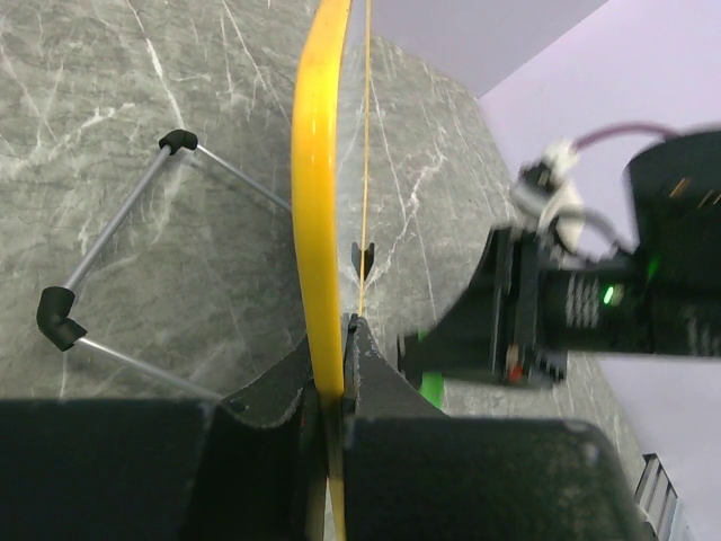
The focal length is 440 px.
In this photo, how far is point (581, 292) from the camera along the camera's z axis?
0.251 metres

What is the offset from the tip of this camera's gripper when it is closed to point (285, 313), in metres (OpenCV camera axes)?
(-0.043, 0.009, 0.147)

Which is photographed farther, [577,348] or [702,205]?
[577,348]

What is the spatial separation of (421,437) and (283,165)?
34.5 centimetres

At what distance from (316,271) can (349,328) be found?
0.060m

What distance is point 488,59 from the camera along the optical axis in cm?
76.4

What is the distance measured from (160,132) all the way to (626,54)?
74.9 centimetres

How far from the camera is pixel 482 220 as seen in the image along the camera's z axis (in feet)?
1.990

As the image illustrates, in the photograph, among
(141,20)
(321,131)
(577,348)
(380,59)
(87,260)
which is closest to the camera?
(321,131)

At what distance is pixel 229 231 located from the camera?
290mm

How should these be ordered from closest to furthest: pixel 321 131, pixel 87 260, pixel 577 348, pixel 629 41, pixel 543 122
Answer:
pixel 321 131 < pixel 87 260 < pixel 577 348 < pixel 629 41 < pixel 543 122

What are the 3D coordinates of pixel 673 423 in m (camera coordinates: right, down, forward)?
(0.501, 0.239, 0.695)

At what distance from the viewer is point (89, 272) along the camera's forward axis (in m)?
0.218

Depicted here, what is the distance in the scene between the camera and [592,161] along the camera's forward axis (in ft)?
2.451

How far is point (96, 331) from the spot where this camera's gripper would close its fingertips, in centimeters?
13.4

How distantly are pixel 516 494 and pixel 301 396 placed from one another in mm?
56

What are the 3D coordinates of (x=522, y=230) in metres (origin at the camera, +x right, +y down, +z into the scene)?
(0.104, -0.027, 0.280)

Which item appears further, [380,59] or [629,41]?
[629,41]

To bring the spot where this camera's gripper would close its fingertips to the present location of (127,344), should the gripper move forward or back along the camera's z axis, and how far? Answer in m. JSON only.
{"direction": "forward", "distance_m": 0.067}

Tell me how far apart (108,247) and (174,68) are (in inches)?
6.27

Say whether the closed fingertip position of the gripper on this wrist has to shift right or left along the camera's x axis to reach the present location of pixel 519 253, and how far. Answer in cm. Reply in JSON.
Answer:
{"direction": "right", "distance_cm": 10.7}

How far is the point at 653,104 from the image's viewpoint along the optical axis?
0.685 meters

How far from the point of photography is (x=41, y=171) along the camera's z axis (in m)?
0.221

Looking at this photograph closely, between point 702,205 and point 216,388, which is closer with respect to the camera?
point 702,205

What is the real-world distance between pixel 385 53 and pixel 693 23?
1.523 ft

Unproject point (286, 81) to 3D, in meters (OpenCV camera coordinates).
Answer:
(-0.067, -0.179, 0.409)

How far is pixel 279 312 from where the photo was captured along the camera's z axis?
29.2cm
